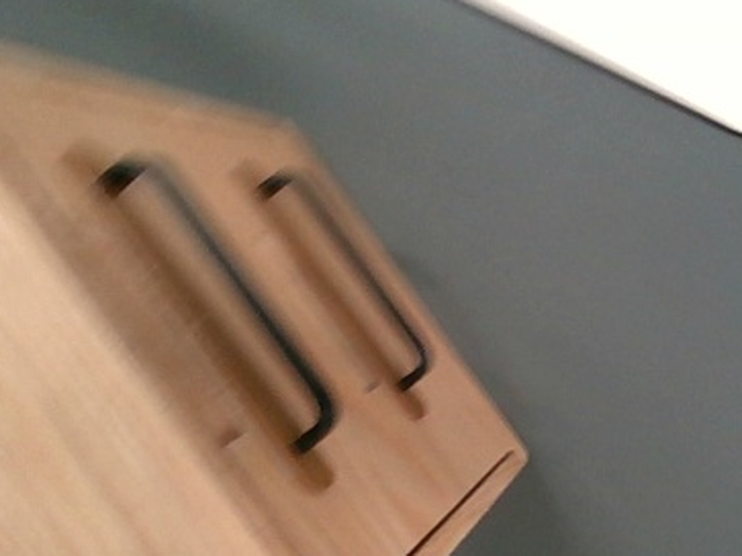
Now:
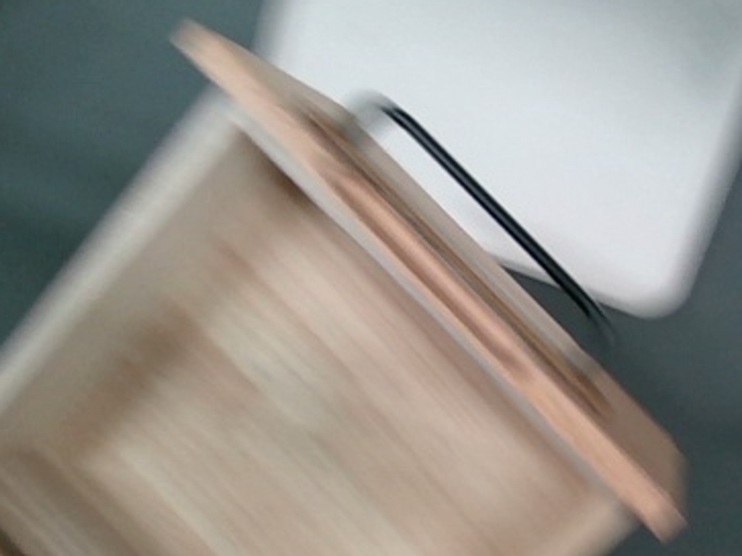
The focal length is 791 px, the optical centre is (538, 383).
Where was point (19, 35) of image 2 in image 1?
out of view
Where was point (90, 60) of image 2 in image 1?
out of view
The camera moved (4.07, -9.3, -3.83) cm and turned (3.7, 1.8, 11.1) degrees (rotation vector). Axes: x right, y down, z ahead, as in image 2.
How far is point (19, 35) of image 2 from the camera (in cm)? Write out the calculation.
In image 1: out of view, so can't triangulate
Depth by eye ≈ 64.5 cm
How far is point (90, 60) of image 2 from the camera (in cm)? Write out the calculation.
In image 1: out of view, so can't triangulate
Depth by eye ≈ 64.1 cm
